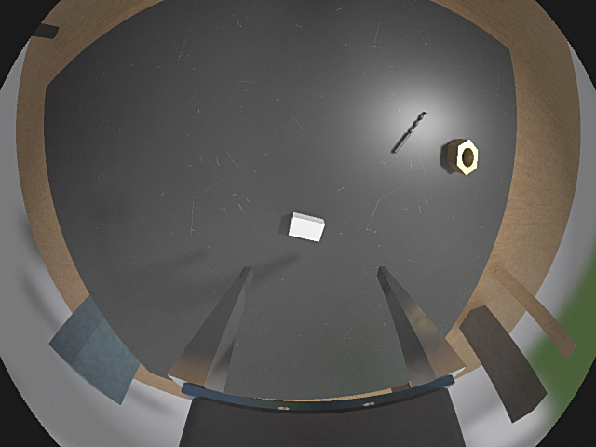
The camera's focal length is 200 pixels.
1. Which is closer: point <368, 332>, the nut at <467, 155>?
the nut at <467, 155>
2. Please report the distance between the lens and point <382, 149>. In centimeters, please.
19.6 centimetres
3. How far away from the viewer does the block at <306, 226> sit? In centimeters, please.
21.5 centimetres
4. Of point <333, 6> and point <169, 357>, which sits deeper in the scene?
point <169, 357>
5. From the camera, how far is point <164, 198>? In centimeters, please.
21.4 centimetres
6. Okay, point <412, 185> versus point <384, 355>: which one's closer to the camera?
point <412, 185>
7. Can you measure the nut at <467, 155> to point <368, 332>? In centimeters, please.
32.4 centimetres
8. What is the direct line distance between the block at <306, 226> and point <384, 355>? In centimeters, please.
36.7 centimetres
